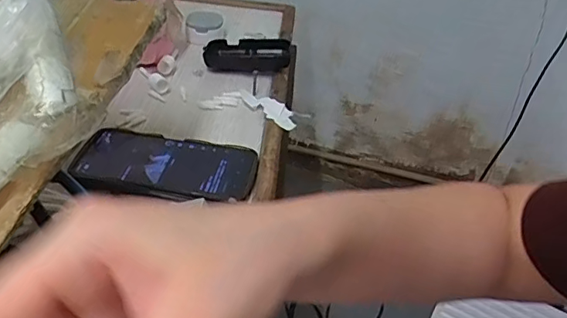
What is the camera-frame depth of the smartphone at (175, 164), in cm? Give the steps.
Edges: (74, 158), (255, 179)
Actual size parallel to the image plane ≈ 17.5 cm
Size in the image = √((255 − 74)² + (179 − 158)²) = 182 px
Focal length ≈ 500 px
Depth = focal length × actual size / size in the image = 500 × 17.5 / 182 = 48.1 cm
